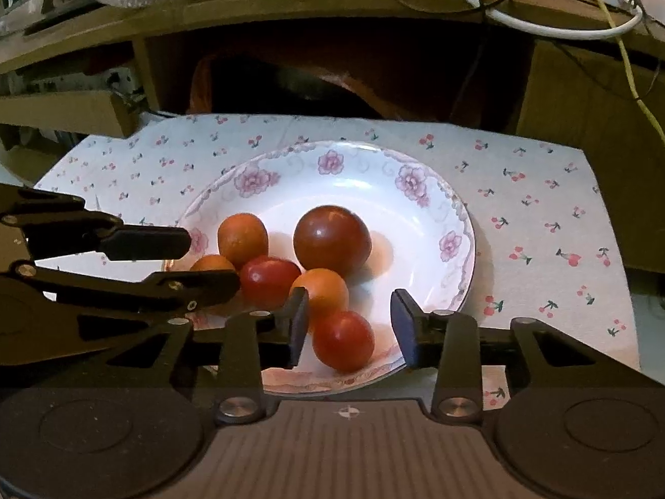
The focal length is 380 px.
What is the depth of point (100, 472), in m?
0.033
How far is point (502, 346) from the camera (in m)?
0.082
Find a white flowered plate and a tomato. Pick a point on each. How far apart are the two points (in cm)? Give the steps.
White flowered plate: pixel (419, 225), depth ~ 23.0 cm
Tomato: pixel (344, 335), depth ~ 15.5 cm
Difference in the image plane ~ 6.3 cm
Depth difference = 23.0 - 15.5 = 7.5 cm
Total distance = sqrt(difference in the image plane**2 + depth difference**2) = sqrt(6.3**2 + 7.5**2) = 9.8 cm
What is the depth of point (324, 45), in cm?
37.3
